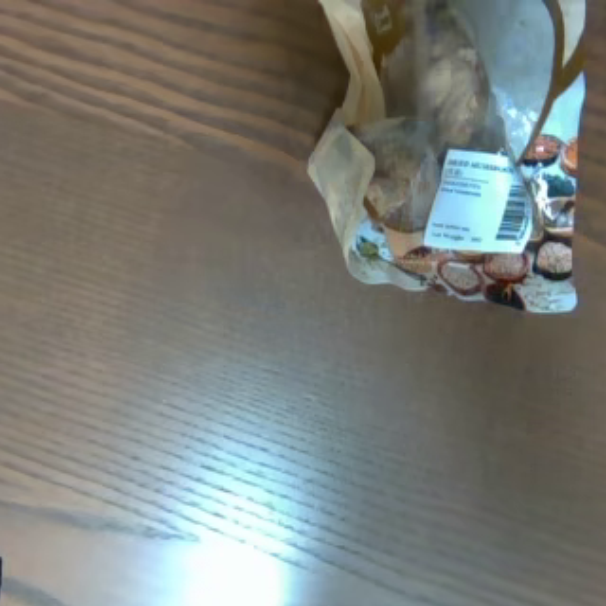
Q: offset fingertips→the white sticker located at (x=480, y=220), gripper frame, all three axes
(in cm) Number only. Use signs: + is left and up and forward.
A: [-8.1, 0.4, 18.3]
